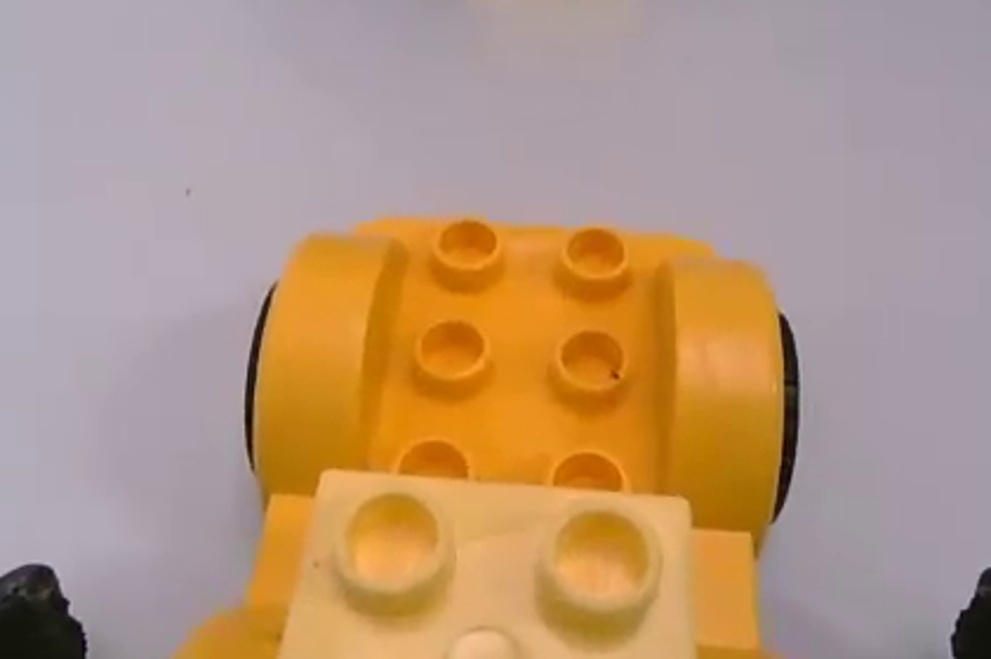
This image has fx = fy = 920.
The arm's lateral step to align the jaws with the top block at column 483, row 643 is 2 mm to the left.
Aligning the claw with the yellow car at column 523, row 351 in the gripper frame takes 1 mm to the right and 18 mm up.
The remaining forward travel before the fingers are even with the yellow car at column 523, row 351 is 24 mm.
